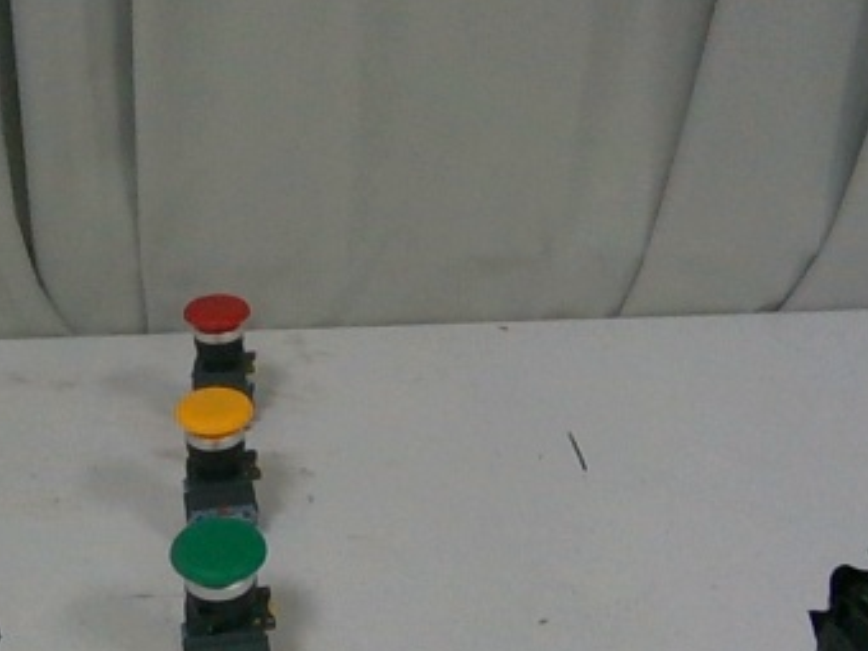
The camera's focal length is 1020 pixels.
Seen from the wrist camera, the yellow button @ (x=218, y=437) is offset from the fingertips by 1.7 inches left.
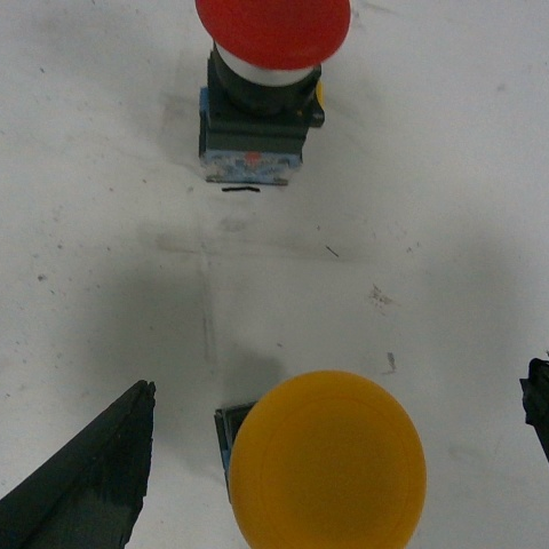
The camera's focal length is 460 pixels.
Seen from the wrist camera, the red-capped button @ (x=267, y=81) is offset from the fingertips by 0.5 inches left.
